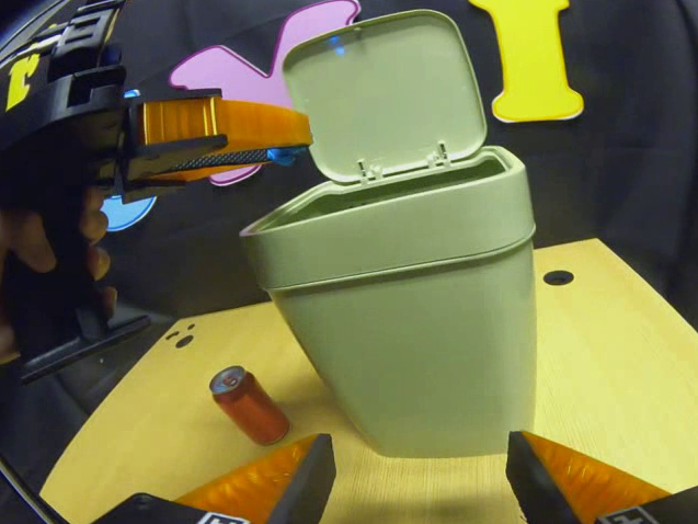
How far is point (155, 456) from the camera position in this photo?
1.392 ft

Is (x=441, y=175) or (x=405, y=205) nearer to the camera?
(x=405, y=205)

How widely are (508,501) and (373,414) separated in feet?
0.51

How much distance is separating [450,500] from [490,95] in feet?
1.94

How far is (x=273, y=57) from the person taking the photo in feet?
1.53

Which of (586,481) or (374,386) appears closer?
(586,481)

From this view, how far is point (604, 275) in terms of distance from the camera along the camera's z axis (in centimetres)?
45.7

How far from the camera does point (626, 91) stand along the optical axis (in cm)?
38.1

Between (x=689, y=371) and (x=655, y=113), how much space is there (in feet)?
1.62

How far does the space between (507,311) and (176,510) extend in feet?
0.64

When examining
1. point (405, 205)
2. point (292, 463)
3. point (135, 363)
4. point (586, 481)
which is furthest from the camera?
point (135, 363)

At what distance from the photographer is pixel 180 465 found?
39.6 centimetres

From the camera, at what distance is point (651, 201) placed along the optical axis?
1.561ft

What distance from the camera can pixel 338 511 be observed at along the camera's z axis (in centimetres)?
27.0

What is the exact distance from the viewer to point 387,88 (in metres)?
0.31

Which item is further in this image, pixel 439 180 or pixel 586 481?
pixel 439 180

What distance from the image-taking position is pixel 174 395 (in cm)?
58.1

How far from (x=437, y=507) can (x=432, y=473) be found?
4.4 cm

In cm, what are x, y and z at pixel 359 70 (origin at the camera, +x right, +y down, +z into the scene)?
(0.1, -22.1, 31.1)

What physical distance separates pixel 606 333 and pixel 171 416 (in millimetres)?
704

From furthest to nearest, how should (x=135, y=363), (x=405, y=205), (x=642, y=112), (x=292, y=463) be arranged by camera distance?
(x=135, y=363), (x=642, y=112), (x=405, y=205), (x=292, y=463)

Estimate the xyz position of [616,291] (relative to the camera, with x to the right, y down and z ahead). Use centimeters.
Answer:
(39.1, 4.1, 41.2)

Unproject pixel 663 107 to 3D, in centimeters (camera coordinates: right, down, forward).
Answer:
(51.7, -33.5, 37.0)
